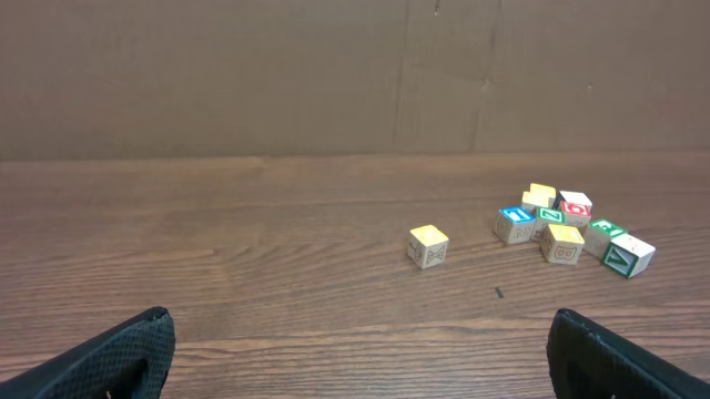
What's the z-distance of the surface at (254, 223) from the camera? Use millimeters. approx. 436mm
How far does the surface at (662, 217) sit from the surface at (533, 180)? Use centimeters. approx. 17cm
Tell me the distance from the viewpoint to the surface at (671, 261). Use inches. approx. 16in
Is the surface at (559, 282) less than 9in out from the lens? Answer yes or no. no
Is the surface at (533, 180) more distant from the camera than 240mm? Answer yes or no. yes
